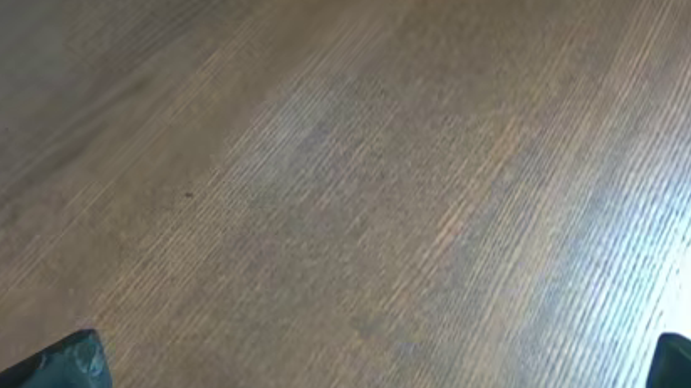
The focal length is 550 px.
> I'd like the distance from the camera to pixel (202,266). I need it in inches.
10.3 in
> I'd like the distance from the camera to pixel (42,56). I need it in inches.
12.7 in
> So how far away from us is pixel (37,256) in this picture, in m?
0.273 m
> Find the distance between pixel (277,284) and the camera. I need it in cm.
25.5 cm
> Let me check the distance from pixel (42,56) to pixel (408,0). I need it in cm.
21.7 cm
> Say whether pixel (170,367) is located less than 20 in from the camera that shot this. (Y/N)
Y
